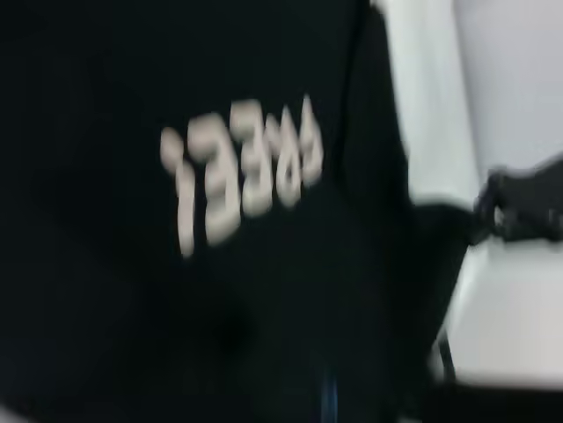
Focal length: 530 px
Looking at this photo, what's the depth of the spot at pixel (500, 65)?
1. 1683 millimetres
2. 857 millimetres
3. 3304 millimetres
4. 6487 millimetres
2
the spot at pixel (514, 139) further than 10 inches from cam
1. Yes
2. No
1
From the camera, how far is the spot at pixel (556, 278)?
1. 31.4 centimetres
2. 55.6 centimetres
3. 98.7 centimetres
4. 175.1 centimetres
3
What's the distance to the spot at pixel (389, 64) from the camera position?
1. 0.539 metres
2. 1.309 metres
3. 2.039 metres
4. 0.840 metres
1
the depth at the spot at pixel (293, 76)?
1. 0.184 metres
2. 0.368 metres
2
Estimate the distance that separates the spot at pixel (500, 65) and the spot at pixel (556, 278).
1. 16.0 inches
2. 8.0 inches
1
